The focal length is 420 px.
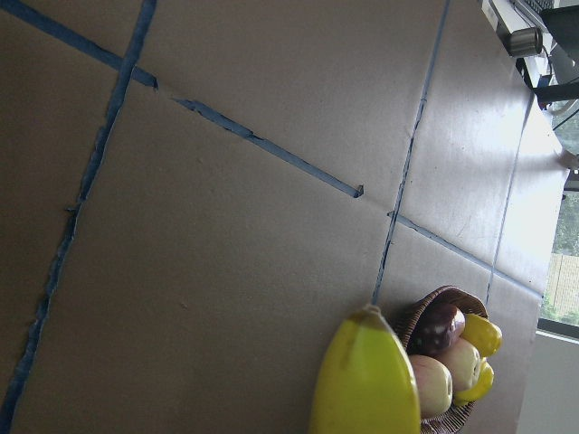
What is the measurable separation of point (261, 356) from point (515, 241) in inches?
29.07

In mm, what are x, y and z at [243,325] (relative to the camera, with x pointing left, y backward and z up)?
(45, -411, -104)

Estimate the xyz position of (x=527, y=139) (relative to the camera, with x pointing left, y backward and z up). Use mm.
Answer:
(-527, -931, 177)

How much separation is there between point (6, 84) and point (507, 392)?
1.133 metres

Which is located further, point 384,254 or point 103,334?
point 384,254

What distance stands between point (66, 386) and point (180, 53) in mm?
266

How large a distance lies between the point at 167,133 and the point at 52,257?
12.5 centimetres

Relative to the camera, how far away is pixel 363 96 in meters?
0.507

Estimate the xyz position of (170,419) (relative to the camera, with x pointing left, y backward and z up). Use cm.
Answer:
(10.3, -36.3, -17.2)

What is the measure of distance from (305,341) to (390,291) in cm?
17.2

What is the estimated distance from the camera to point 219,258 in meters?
0.384

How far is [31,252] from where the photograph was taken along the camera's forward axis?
27.8cm

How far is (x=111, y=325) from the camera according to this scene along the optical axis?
1.050 feet

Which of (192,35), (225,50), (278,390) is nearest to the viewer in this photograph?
(192,35)

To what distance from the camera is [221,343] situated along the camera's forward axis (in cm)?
39.3

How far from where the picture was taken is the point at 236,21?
1.220 ft

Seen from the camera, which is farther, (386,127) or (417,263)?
(417,263)

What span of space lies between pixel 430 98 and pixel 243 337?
0.438m

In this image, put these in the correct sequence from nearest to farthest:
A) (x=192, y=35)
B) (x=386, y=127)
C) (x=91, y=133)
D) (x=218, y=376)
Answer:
(x=91, y=133), (x=192, y=35), (x=218, y=376), (x=386, y=127)

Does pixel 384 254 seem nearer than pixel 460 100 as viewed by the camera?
Yes

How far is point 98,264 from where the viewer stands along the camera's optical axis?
0.309 metres

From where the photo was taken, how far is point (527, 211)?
0.977m

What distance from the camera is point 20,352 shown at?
278 mm
